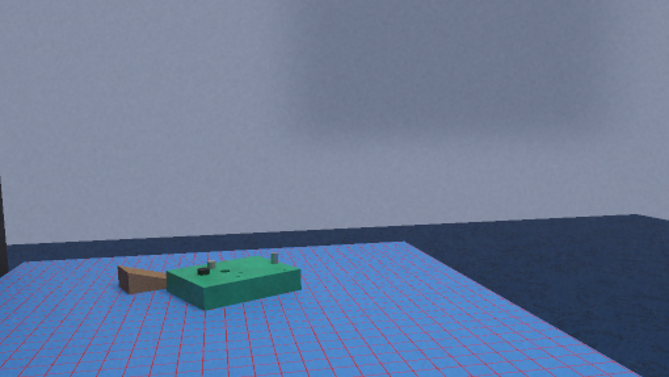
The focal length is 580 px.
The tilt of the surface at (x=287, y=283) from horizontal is 90 degrees.
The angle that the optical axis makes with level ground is 6 degrees.
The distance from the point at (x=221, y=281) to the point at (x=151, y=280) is 177 millimetres.
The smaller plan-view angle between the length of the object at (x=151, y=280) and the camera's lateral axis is 34 degrees.
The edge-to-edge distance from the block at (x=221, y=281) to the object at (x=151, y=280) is 16 millimetres.
